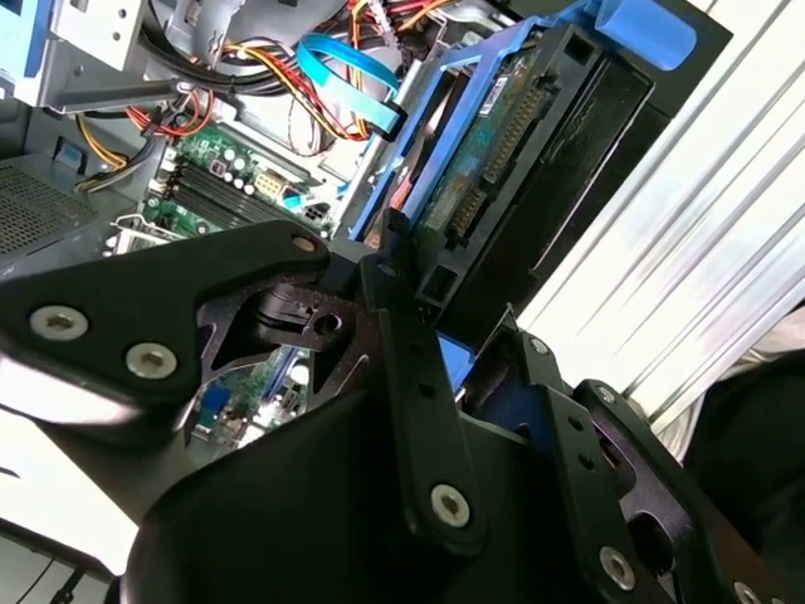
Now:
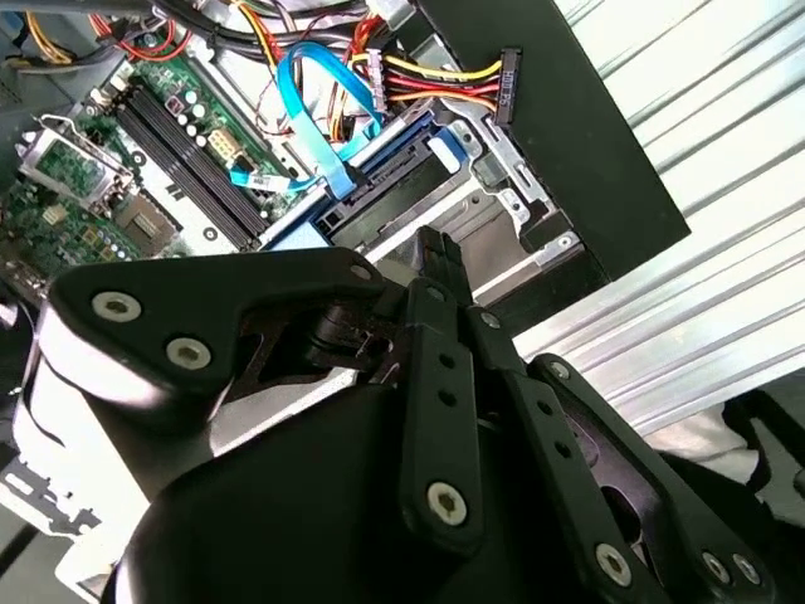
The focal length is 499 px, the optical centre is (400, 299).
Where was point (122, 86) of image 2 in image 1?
[171, 167]
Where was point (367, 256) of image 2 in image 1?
hidden
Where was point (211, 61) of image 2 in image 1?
[236, 118]
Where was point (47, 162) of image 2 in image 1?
hidden
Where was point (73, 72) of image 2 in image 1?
[129, 175]
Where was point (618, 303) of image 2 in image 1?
[691, 194]
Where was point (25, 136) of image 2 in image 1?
[108, 242]
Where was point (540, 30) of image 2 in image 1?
out of view
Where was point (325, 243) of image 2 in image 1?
hidden
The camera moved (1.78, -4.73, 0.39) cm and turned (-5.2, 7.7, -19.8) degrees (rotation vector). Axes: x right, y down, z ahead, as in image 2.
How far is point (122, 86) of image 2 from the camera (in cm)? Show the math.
Match in image 1: (171, 167)
Lens distortion: small
With the camera's turn undone = (171, 167) rotated by (5.2, -7.7, 19.8) degrees = (150, 16)
Parallax in y = 16 - 86 = -70 px
Pixels from centre = 16 - 299 = -283 px
Depth = (focal length * move down - pixels from centre * move ahead) / parallax = (499 * (-4.73) - (-283) * 0.39) / (-70) = (-2360.27 - (-110.37)) / (-70) = -2249.9 / (-70) = 32.1 cm
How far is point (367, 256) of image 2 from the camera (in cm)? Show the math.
Match in image 1: hidden, so can't triangulate
Depth by eye: about 23.3 cm
